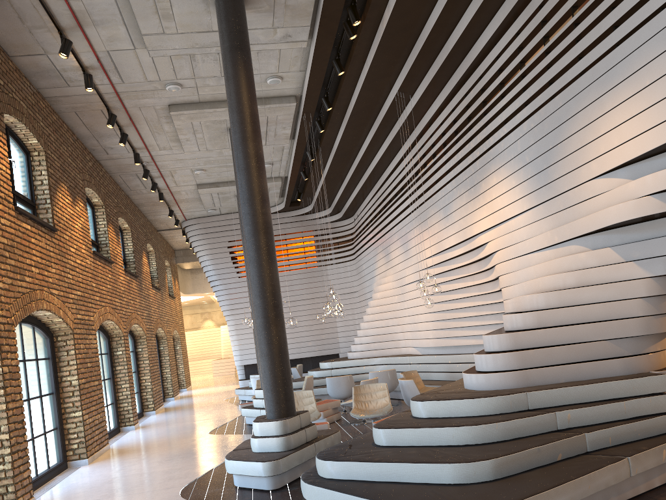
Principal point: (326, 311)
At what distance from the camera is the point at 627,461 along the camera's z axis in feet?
15.1

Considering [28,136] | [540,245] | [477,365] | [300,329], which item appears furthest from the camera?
[300,329]

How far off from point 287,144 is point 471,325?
5.88 metres

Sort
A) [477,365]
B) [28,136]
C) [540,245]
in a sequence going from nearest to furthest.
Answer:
[477,365]
[540,245]
[28,136]

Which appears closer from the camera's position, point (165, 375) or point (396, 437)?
point (396, 437)

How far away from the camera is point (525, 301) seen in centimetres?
618

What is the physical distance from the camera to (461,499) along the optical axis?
13.4ft

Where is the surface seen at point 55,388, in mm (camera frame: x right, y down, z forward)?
(-4404, 1250, 9328)

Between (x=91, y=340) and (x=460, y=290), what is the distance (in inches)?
272

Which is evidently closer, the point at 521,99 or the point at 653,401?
the point at 653,401

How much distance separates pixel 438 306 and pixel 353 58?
4.93 meters

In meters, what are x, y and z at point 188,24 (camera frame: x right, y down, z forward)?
(-1.85, -3.86, 7.70)

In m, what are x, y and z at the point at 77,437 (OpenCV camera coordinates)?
(-4.12, 2.07, 9.50)

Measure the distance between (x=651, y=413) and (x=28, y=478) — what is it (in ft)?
22.9

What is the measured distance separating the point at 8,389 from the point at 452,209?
7.11 metres

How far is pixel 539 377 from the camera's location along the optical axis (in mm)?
5483

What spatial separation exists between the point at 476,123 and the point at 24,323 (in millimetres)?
7338

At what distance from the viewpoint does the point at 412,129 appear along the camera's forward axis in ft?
37.1

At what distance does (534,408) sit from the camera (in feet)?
17.1

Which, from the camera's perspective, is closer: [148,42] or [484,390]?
[484,390]

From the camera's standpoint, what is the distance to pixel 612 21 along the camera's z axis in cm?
526

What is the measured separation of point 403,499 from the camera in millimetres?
4258

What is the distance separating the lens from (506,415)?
511cm
